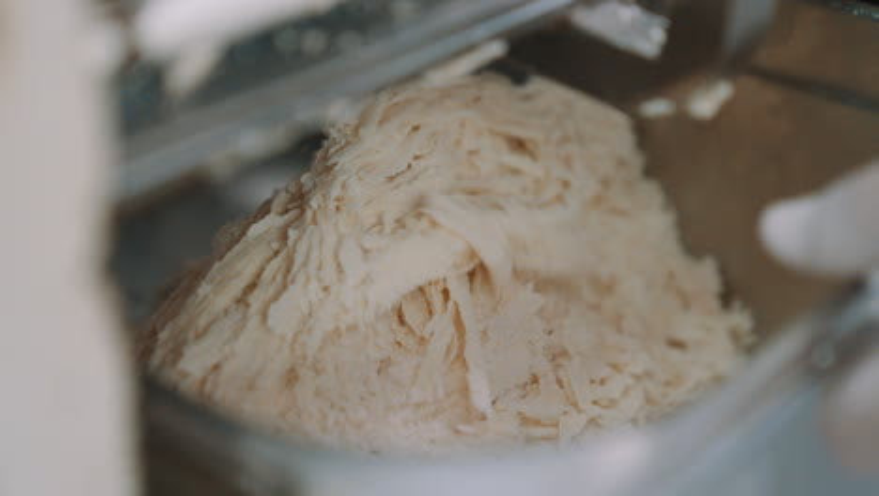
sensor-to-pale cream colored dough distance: 24 inches
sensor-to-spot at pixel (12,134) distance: 15 inches
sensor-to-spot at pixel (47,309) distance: 16 inches
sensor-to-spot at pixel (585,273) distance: 26 inches
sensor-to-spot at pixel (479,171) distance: 25 inches
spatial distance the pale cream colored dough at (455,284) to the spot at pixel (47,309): 9 inches
